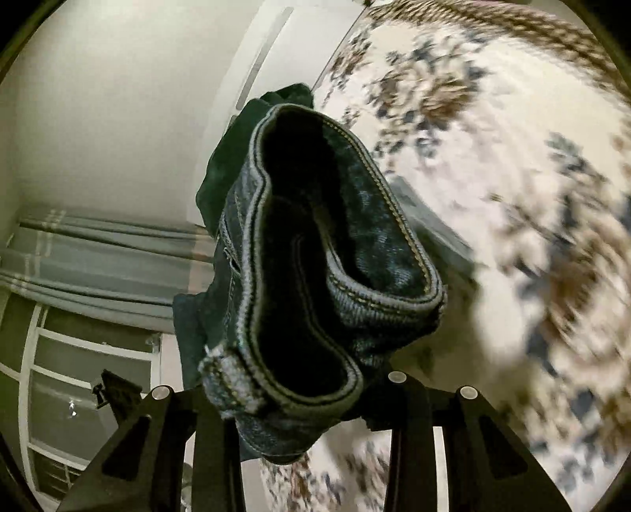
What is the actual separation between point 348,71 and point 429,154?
622mm

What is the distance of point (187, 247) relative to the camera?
169.3 cm

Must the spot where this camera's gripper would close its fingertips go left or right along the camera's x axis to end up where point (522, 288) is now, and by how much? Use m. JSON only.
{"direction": "right", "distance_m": 0.243}

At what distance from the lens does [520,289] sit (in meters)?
0.207

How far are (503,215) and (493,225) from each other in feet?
0.067

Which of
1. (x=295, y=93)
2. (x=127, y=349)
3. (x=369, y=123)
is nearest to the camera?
(x=369, y=123)

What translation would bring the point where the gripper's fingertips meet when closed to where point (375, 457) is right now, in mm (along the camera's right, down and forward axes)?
(114, 318, 210)

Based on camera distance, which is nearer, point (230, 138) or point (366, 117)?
point (366, 117)

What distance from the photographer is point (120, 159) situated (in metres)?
1.166

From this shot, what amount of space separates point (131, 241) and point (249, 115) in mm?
1290

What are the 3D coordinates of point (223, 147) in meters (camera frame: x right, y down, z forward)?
(-0.440, -0.581, 1.033)

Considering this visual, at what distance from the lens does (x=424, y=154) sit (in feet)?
1.230

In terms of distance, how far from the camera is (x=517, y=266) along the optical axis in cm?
21.5

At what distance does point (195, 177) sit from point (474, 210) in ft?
5.423

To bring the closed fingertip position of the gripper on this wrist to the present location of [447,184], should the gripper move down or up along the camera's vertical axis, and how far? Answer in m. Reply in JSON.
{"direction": "up", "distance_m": 0.167}

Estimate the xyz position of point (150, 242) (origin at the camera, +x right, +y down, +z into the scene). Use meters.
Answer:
(-1.233, -0.182, 1.544)

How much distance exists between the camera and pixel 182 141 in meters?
1.230

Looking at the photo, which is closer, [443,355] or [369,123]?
[443,355]

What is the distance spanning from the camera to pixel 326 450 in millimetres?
465

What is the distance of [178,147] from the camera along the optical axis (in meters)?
1.258

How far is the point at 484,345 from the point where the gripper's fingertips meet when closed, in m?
0.247

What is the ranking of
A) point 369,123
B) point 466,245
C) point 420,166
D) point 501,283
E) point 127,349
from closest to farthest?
point 501,283 → point 466,245 → point 420,166 → point 369,123 → point 127,349

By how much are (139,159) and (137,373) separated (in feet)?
4.864

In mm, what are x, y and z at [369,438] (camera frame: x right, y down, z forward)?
(106, 324, 367)

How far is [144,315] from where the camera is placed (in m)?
1.237

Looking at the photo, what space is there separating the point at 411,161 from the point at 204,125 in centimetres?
133.4

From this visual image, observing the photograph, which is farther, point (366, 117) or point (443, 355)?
point (366, 117)
